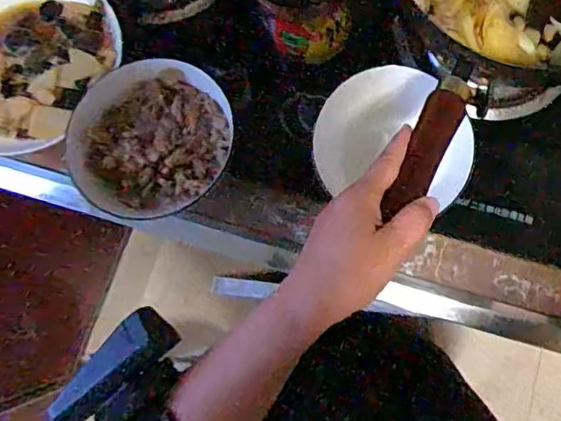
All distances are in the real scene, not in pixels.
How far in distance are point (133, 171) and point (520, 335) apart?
420 millimetres

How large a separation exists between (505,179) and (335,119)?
0.198m

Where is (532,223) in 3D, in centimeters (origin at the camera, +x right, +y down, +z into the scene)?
(26.5, 1.5, 53.9)

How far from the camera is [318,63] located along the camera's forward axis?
53.9cm

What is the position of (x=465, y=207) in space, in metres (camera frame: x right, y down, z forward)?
(0.196, -0.002, 0.550)

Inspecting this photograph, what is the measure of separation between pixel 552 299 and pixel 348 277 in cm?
32.1

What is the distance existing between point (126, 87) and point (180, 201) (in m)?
0.121

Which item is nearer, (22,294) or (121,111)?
(121,111)

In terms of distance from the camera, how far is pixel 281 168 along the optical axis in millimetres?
568

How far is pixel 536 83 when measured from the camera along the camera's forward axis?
51.1 centimetres

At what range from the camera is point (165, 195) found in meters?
0.544

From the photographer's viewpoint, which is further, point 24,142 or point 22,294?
point 22,294

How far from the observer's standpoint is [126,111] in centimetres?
54.0

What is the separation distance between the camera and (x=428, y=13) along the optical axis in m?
0.491

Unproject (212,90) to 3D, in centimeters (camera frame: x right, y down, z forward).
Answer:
(-6.6, -12.2, 55.1)

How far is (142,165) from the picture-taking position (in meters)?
0.544

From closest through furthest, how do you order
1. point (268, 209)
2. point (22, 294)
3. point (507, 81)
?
point (507, 81)
point (268, 209)
point (22, 294)

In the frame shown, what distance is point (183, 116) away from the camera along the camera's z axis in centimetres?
55.1

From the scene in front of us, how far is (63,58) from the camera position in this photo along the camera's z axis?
0.599 metres

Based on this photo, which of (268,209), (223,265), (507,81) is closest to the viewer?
(507,81)

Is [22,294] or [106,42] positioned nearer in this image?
[106,42]
